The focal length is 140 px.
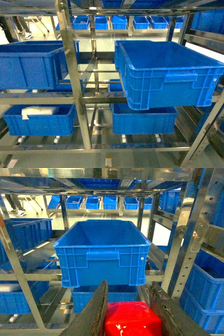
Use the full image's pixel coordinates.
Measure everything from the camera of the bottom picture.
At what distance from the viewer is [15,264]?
57.6 centimetres

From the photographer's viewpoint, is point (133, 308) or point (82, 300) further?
point (82, 300)

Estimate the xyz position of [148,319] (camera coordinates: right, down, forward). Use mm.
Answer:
(19, 35, 76)

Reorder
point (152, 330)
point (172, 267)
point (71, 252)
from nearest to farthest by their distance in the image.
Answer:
1. point (152, 330)
2. point (71, 252)
3. point (172, 267)

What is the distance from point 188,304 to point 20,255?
34.20 inches

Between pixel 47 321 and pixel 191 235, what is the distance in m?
1.00

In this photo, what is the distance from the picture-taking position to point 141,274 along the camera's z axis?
504mm

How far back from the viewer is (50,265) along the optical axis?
127.3 centimetres

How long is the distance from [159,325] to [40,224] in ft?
3.71

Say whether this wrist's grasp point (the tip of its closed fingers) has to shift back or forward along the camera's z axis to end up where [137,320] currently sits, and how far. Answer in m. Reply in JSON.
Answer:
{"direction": "back", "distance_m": 0.027}

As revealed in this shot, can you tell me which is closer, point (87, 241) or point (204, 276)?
point (204, 276)

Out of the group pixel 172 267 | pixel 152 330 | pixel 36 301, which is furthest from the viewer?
pixel 36 301

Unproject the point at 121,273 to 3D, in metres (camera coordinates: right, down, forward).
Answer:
(0.027, 0.065, 0.494)

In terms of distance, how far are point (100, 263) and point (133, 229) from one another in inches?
12.37

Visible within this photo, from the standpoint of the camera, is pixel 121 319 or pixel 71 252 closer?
pixel 121 319

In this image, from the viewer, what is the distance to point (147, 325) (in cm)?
7.4

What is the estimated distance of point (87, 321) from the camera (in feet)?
0.21

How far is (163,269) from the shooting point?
0.62m

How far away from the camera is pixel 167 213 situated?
970mm

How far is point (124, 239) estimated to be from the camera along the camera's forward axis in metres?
0.84

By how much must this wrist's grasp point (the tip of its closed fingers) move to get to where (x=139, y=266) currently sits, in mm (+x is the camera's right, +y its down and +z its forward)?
(79, 17, 386)

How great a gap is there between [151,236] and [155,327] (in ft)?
3.69

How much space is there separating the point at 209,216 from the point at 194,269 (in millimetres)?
286

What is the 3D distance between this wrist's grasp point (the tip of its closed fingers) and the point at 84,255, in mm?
367

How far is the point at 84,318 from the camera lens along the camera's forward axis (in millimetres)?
64

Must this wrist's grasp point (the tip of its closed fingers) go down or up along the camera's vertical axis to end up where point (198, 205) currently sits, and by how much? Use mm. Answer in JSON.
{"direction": "up", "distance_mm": 205}

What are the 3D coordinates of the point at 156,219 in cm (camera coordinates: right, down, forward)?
(32.1, -26.9, 104.9)
